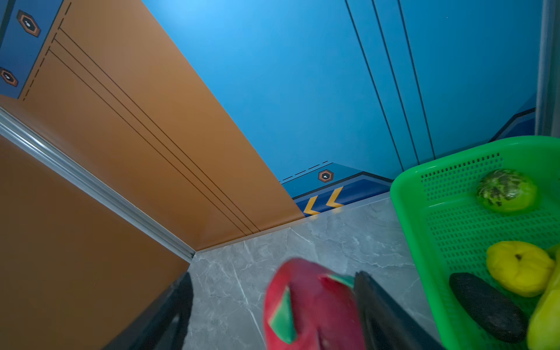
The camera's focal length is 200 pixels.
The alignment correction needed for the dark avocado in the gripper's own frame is 30 cm right and 19 cm down.
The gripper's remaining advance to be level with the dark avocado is 10 cm.
